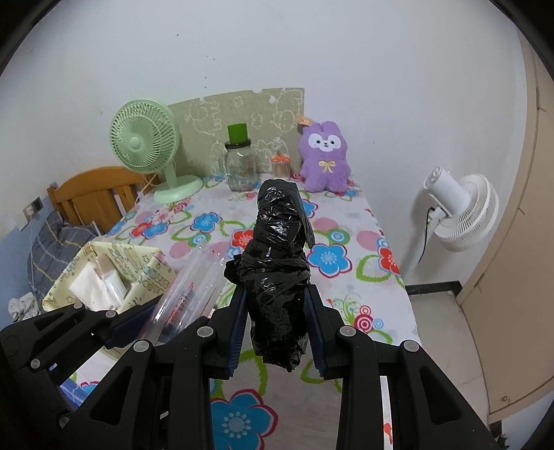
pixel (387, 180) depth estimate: 664 mm
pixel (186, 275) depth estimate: 127 mm
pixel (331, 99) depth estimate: 526 mm
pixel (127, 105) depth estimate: 362 mm
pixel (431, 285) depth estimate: 1008 mm
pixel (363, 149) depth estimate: 612 mm
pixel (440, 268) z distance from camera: 918 mm
